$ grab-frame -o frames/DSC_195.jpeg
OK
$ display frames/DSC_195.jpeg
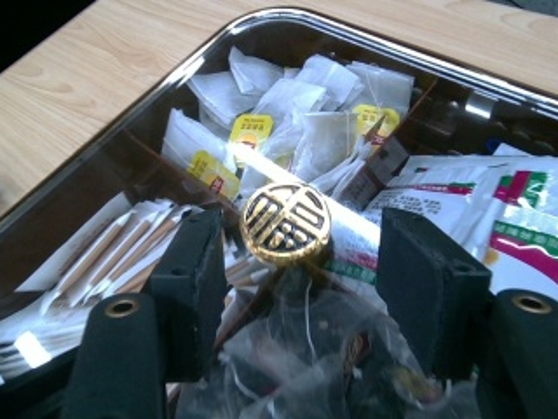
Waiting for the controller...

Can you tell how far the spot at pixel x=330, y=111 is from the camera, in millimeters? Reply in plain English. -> The camera's distance to the spot at pixel x=330, y=111 comes out to 212 millimeters.
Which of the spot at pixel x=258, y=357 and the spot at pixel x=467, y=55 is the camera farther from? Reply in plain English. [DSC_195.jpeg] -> Comparing the spot at pixel x=467, y=55 and the spot at pixel x=258, y=357, the more distant object is the spot at pixel x=467, y=55.
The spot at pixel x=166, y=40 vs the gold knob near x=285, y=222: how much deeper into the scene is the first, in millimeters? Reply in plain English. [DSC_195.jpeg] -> Depth-wise, the spot at pixel x=166, y=40 exceeds the gold knob near x=285, y=222 by 198 millimeters.
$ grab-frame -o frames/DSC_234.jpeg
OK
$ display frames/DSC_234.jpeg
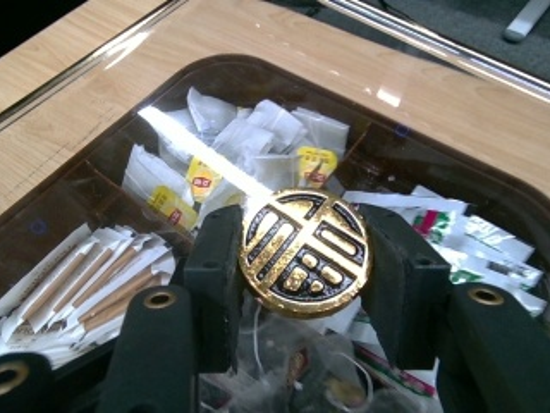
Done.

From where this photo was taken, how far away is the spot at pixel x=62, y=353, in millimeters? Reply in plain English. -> The camera is separated from the spot at pixel x=62, y=353 by 171 millimeters.
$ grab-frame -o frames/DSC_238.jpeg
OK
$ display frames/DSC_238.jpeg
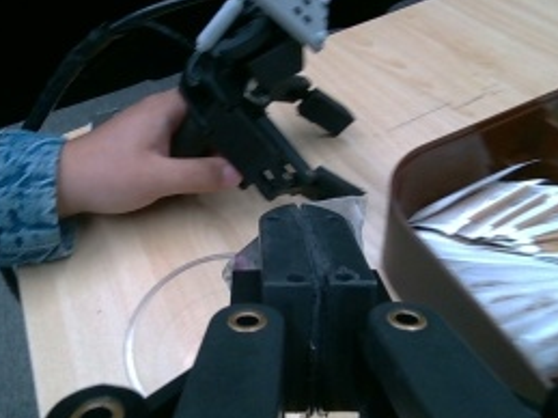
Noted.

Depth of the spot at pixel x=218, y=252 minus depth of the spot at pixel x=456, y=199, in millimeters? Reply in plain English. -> Behind the spot at pixel x=456, y=199, at a greater camera distance, sits the spot at pixel x=218, y=252, by 39 millimeters.
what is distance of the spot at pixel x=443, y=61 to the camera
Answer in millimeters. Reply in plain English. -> The depth at the spot at pixel x=443, y=61 is 423 millimeters.
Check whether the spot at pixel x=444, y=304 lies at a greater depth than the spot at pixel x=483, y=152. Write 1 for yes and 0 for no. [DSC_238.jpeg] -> 0
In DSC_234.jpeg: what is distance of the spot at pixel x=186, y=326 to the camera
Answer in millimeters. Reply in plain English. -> The estimated depth of the spot at pixel x=186, y=326 from the camera is 60 millimeters.
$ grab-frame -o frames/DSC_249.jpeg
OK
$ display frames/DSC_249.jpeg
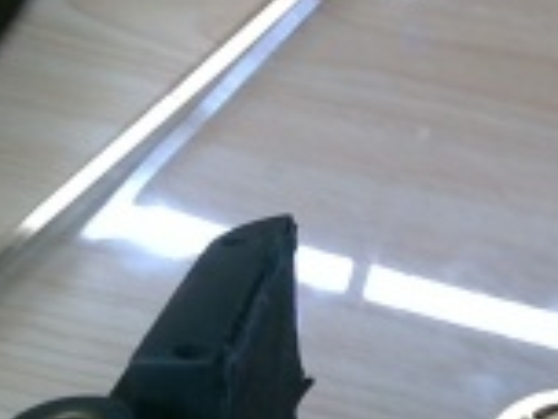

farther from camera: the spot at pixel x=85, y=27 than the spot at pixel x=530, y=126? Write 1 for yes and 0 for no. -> 1
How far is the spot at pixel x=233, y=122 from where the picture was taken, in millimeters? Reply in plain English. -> The camera's distance to the spot at pixel x=233, y=122 comes out to 199 millimeters.
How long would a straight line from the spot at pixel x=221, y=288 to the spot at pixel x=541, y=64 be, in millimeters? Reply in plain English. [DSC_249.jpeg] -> The estimated distance from the spot at pixel x=541, y=64 to the spot at pixel x=221, y=288 is 136 millimeters.
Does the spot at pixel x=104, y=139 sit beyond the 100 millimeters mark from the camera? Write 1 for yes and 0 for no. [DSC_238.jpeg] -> 1
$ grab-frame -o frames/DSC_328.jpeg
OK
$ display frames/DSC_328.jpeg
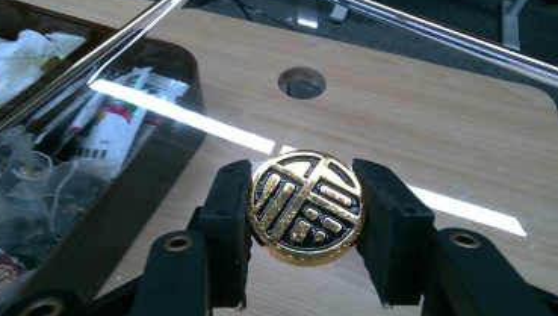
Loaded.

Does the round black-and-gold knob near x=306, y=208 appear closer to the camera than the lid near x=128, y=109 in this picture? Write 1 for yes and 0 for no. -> 1
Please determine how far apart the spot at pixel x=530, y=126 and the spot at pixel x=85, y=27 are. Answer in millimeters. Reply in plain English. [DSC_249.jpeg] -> From the spot at pixel x=530, y=126 to the spot at pixel x=85, y=27 it is 120 millimeters.
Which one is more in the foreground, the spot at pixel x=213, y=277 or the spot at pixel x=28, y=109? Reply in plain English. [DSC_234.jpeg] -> Of the spot at pixel x=213, y=277 and the spot at pixel x=28, y=109, the one in front from the camera's view is the spot at pixel x=213, y=277.
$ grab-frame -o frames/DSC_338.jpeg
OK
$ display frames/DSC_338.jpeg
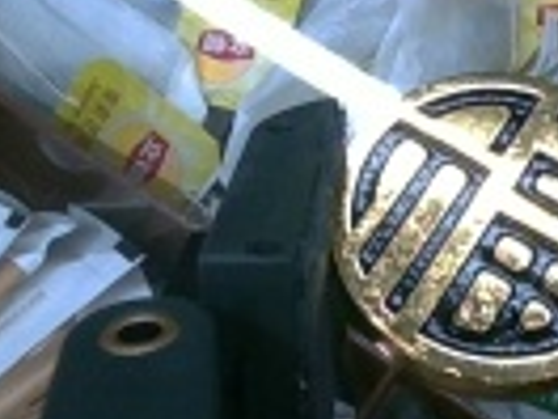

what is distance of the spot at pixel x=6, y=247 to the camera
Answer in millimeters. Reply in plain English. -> The range from the camera to the spot at pixel x=6, y=247 is 177 millimeters.
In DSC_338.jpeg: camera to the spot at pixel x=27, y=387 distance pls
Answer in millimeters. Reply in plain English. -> The distance between the lens and the spot at pixel x=27, y=387 is 154 millimeters.
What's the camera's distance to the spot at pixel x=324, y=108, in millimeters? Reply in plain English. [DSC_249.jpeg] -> The distance between the lens and the spot at pixel x=324, y=108 is 196 millimeters.
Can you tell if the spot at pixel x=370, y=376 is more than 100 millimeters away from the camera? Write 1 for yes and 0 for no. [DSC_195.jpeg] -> 1
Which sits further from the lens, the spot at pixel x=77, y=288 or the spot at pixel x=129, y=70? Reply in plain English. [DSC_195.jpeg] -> Between the spot at pixel x=77, y=288 and the spot at pixel x=129, y=70, the one that lies farther from the camera is the spot at pixel x=129, y=70.
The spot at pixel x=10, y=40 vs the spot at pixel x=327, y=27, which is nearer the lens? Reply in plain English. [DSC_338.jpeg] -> The spot at pixel x=10, y=40 and the spot at pixel x=327, y=27 differ in depth, and the closer of them is the spot at pixel x=327, y=27.
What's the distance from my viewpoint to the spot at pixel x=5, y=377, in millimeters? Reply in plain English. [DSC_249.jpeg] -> Measured from the camera, the spot at pixel x=5, y=377 is 174 millimeters away.
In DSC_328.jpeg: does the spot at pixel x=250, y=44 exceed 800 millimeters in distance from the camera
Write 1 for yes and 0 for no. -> 0
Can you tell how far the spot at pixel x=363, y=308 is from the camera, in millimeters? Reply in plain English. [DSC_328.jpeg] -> The depth of the spot at pixel x=363, y=308 is 216 millimeters.
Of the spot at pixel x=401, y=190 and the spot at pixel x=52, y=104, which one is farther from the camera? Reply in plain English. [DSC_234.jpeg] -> Of the spot at pixel x=52, y=104 and the spot at pixel x=401, y=190, the camera is farther from the spot at pixel x=52, y=104.
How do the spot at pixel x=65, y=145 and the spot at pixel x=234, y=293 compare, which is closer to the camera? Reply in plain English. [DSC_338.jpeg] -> Out of the spot at pixel x=65, y=145 and the spot at pixel x=234, y=293, closest to the camera is the spot at pixel x=234, y=293.
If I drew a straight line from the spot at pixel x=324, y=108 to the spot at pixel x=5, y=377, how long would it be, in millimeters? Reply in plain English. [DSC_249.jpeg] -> The distance separating the spot at pixel x=324, y=108 and the spot at pixel x=5, y=377 is roughly 92 millimeters.
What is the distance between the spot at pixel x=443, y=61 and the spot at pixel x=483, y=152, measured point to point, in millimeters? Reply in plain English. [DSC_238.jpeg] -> Straight-line distance, the spot at pixel x=443, y=61 to the spot at pixel x=483, y=152: 177 millimeters.
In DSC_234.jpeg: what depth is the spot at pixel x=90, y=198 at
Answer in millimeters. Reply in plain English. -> In camera coordinates, the spot at pixel x=90, y=198 has a depth of 233 millimeters.
